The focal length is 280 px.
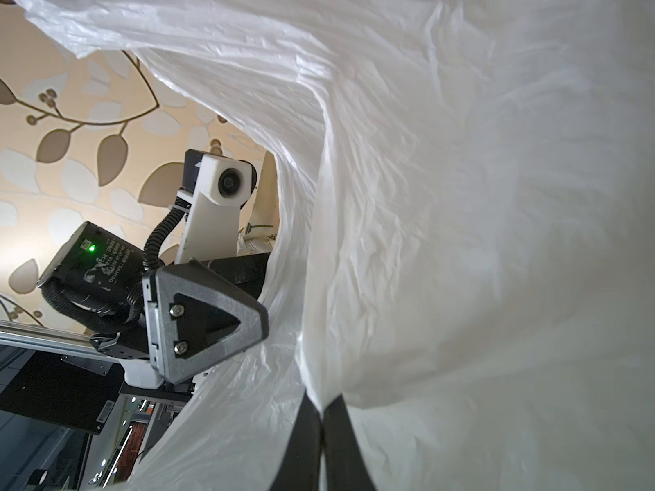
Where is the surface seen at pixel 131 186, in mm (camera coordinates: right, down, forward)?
(-437, -124, 600)

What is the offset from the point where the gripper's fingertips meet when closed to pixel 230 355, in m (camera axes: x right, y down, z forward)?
(-0.051, 0.009, 0.058)

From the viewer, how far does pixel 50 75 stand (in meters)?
0.52

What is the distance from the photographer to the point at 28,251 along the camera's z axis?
585 millimetres

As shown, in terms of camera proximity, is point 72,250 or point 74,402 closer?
point 72,250

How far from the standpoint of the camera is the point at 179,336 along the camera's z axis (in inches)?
6.51

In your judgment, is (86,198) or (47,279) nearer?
(47,279)

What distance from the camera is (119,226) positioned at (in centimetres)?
61.4

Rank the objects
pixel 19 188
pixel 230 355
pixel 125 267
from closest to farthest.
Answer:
pixel 230 355 < pixel 125 267 < pixel 19 188

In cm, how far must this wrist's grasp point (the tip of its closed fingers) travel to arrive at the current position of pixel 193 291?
10.1

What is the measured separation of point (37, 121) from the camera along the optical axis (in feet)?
1.74

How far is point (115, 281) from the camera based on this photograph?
0.717 ft

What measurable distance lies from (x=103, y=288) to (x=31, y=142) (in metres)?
0.58

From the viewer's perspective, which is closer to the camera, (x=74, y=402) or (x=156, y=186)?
(x=156, y=186)

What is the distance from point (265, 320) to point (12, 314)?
2.722 ft

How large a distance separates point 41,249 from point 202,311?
2.257 ft

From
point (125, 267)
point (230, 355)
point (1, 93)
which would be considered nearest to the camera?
point (230, 355)

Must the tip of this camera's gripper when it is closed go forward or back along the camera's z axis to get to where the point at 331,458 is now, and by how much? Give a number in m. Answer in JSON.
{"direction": "back", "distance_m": 0.029}

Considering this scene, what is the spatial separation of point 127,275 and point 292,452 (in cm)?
22.4

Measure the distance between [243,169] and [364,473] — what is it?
0.18 meters

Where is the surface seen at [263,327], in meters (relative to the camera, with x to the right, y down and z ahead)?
(-0.033, 0.039, 0.141)

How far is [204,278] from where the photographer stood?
161 mm

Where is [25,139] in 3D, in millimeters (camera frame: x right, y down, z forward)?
(-605, -199, 534)

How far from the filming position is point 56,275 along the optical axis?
0.634 feet

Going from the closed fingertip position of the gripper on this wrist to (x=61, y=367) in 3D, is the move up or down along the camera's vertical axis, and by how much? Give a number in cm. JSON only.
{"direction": "down", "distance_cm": 25.3}

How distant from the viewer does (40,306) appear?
619mm

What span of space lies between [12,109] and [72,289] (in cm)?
59.9
